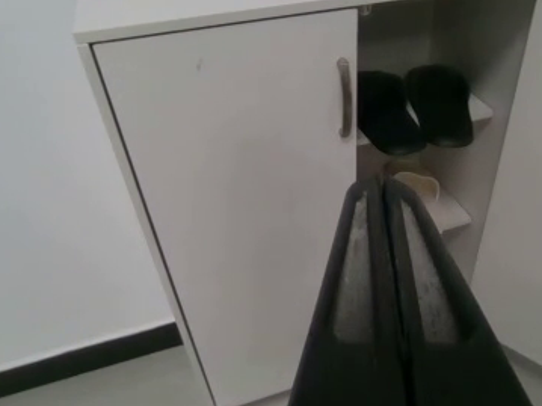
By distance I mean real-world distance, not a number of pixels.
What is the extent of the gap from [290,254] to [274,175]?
0.12m

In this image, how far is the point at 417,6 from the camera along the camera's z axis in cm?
75.6

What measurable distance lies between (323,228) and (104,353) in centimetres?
62.6

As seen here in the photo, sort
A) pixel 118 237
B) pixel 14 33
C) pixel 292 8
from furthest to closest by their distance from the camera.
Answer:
pixel 118 237, pixel 14 33, pixel 292 8

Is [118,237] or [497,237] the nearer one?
[497,237]

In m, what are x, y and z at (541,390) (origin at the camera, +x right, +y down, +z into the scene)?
(0.562, 0.391, 0.961)

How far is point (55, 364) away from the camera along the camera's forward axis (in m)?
1.01

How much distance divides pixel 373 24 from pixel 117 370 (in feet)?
2.66

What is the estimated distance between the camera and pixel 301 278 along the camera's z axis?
0.65 metres

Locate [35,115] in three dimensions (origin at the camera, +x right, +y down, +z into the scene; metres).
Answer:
(-0.316, -0.119, 0.728)

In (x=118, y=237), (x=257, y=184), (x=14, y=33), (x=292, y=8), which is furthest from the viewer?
(x=118, y=237)

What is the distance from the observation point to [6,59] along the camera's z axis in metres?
0.68

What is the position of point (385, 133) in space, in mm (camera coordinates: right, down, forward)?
(145, -88, 616)

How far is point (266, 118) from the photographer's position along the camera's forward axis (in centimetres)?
49.4

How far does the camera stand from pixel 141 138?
47.0 cm

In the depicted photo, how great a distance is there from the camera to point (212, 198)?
0.53 metres

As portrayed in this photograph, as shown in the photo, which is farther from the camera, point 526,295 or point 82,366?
point 82,366

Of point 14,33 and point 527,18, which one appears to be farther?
point 14,33

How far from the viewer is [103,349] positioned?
1.02 metres

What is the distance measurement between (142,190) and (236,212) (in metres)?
0.10

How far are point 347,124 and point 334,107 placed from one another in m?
0.02

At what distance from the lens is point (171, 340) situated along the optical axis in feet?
3.41

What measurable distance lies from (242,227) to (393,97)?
11.36 inches
